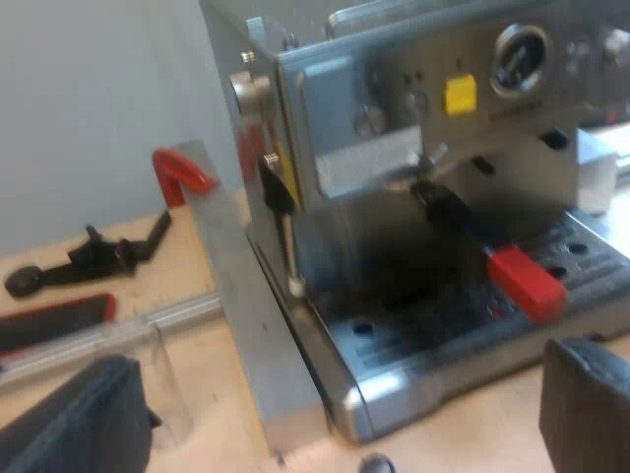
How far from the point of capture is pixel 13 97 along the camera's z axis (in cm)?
84.6

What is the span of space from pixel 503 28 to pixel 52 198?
78.4 cm

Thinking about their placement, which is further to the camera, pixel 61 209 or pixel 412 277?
pixel 61 209

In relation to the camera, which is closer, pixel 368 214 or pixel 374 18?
pixel 374 18

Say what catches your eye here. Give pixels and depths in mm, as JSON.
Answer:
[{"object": "espresso machine", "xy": [443, 128], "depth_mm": 374}, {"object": "drip tray", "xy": [580, 258], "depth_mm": 555}, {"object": "red clamp", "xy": [179, 168], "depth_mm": 786}]

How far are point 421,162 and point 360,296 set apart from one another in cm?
20.4

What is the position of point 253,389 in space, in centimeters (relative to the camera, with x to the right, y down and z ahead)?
(-5.7, 11.4, 49.4)

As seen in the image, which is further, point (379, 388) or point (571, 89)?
point (379, 388)

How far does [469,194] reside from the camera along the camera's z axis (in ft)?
1.86

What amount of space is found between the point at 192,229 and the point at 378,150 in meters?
0.47

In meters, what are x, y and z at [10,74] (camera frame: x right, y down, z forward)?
(-0.432, -0.245, 0.832)

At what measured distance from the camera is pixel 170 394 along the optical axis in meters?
0.49

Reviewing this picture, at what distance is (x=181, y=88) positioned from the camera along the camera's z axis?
0.95 m

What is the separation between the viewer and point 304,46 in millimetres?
321

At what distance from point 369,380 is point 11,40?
69.0 centimetres

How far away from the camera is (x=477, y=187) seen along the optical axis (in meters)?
0.57

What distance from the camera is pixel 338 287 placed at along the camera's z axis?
0.57 metres

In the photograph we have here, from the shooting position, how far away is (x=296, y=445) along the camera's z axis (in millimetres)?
492
